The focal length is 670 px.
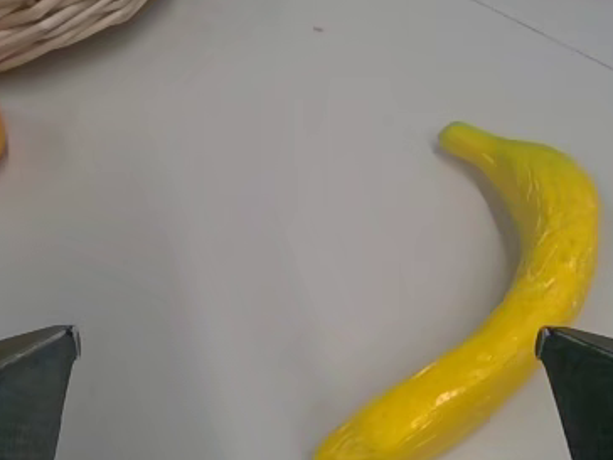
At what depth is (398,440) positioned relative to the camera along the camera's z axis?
0.18 meters

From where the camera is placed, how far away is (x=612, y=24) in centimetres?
32.9

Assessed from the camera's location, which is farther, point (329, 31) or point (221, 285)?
point (329, 31)

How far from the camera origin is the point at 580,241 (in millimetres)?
212

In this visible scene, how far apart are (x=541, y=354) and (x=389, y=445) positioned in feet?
0.28

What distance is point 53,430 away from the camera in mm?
88

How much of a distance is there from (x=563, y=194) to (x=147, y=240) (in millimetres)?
151

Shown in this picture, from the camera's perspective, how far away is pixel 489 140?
260 millimetres

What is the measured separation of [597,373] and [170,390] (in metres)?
0.16

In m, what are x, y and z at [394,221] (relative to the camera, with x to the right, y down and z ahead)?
(0.033, -0.003, 0.257)

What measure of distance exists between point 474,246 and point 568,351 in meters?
0.15

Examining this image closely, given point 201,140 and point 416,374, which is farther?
point 201,140

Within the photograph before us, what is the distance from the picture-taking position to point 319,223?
0.848 feet

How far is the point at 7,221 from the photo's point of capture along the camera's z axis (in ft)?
0.88

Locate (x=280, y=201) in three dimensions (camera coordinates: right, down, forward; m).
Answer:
(-0.011, -0.011, 0.266)

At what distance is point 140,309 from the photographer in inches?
9.37

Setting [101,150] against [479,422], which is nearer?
[479,422]

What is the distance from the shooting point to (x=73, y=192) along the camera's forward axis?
274mm

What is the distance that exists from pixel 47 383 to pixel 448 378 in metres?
0.13

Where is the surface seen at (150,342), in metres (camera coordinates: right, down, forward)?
(-0.055, 0.040, 0.229)
